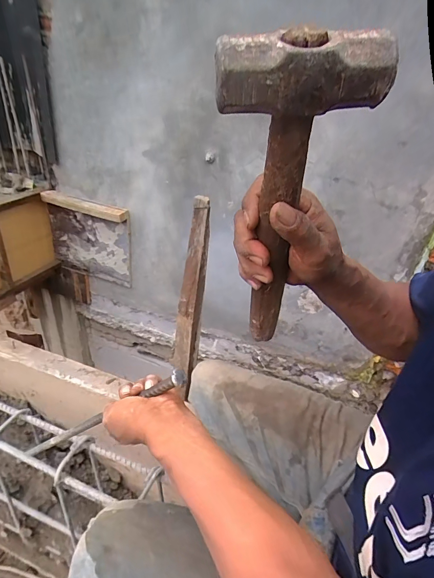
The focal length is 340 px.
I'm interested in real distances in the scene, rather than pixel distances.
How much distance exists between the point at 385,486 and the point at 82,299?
5.716ft

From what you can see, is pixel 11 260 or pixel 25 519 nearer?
pixel 25 519

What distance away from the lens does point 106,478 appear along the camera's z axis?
728 millimetres

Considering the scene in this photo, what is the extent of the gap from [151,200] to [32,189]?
1.787 feet

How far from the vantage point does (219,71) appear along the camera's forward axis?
0.182m

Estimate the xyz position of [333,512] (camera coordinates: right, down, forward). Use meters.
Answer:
(0.125, 0.239, 0.360)

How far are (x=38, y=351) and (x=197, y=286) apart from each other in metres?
0.366

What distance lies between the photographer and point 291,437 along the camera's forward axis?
19.51 inches

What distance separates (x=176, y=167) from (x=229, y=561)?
46.95 inches

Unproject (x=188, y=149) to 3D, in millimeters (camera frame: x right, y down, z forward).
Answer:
(-102, -500, 1211)

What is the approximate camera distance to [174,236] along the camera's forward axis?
1417mm

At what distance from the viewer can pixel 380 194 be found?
1.057m

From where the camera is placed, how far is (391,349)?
0.411 m

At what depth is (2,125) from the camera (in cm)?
151.0

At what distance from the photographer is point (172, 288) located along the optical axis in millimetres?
1609

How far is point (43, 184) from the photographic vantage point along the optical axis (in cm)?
154.4

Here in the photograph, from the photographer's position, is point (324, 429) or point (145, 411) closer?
point (145, 411)

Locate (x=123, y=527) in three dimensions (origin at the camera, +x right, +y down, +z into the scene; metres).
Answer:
(-0.117, 0.299, 0.424)

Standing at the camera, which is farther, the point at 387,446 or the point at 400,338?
the point at 400,338

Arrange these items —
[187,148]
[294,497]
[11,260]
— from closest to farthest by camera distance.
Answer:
[294,497] < [187,148] < [11,260]

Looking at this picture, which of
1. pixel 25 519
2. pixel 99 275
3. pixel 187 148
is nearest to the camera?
pixel 25 519

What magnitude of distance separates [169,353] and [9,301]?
79.1 centimetres

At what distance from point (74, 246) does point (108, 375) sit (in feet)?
3.644
